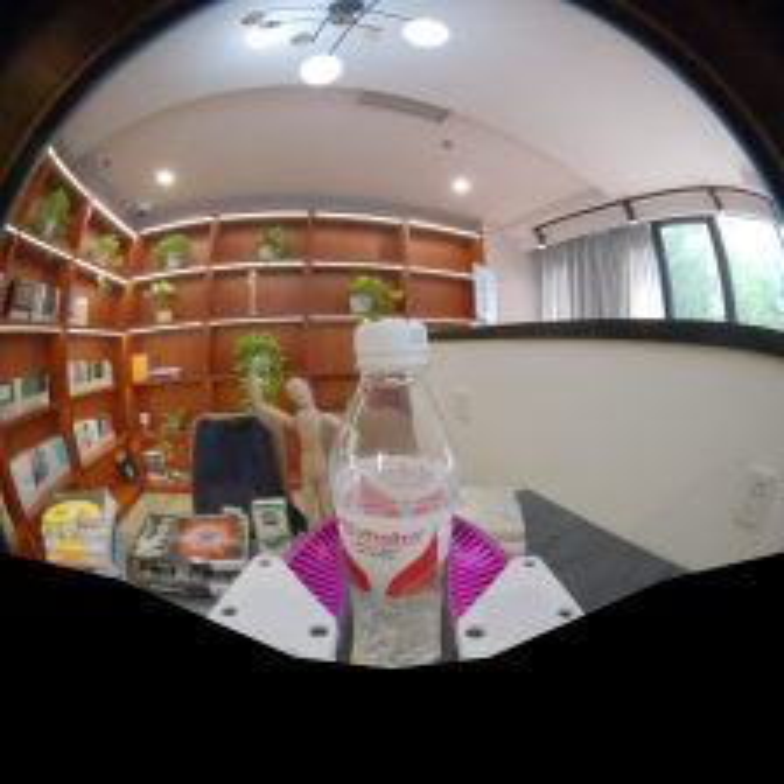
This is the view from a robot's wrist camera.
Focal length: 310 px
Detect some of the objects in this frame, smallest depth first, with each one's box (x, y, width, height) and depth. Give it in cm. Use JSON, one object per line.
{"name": "green white small box", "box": [252, 497, 38, 59], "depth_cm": 41.2}
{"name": "wooden mannequin", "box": [248, 357, 95, 171], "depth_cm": 43.1}
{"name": "black chair", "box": [192, 413, 116, 123], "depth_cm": 94.2}
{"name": "white wall socket", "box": [455, 388, 17, 32], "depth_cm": 100.9}
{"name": "green potted plant", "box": [154, 234, 38, 36], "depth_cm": 174.9}
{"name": "green potted plant", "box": [144, 280, 34, 42], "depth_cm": 179.9}
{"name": "yellow book", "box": [133, 354, 17, 28], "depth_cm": 185.5}
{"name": "wooden bookshelf", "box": [0, 158, 483, 398], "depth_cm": 196.1}
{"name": "gray curtain", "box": [539, 224, 126, 98], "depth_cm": 201.3}
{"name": "green potted plant", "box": [234, 332, 53, 81], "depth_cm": 201.9}
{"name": "green potted plant", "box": [158, 406, 31, 60], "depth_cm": 203.2}
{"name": "green potted plant", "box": [256, 228, 34, 34], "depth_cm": 203.7}
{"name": "green potted plant", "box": [350, 273, 52, 49], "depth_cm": 227.6}

